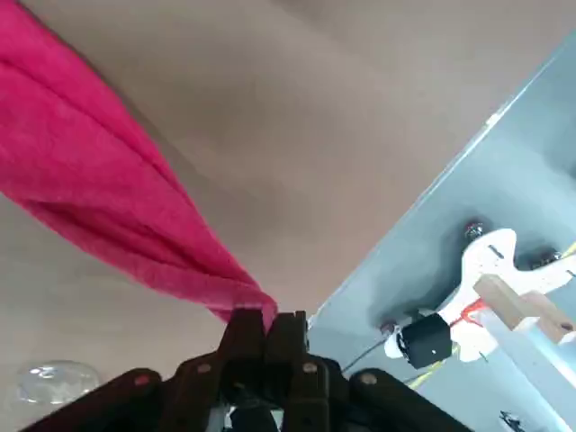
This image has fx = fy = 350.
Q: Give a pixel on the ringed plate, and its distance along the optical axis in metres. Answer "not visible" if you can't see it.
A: not visible
Q: From where this photo was taken, how far away is the point at [40, 140]? Reply in plain English.
A: Depth: 0.189 m.
Q: between the rag at [118, 171] and the point at [112, 372] which is further from camera
Reply in plain English. Answer "not visible" if you can't see it.
A: That's the point at [112, 372].
